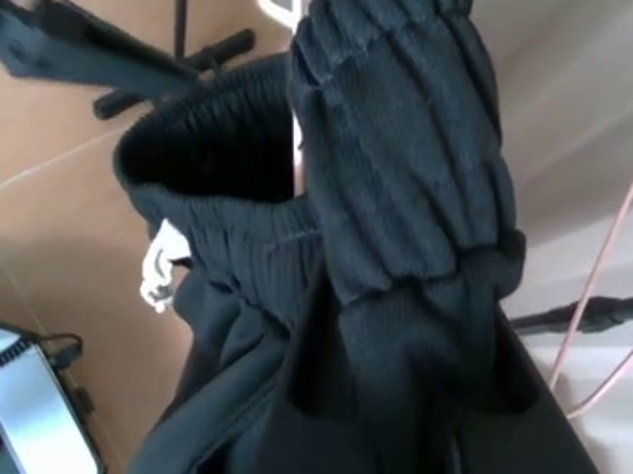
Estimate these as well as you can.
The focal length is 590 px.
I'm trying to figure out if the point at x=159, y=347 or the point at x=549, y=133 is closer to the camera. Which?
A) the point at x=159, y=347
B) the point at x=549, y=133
B) the point at x=549, y=133
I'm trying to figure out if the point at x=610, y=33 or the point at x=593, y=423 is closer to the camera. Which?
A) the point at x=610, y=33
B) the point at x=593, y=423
A) the point at x=610, y=33
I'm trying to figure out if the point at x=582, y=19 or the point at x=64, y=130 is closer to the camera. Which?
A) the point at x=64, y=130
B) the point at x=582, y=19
B) the point at x=582, y=19
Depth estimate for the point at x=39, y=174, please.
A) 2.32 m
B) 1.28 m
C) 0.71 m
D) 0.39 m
B) 1.28 m
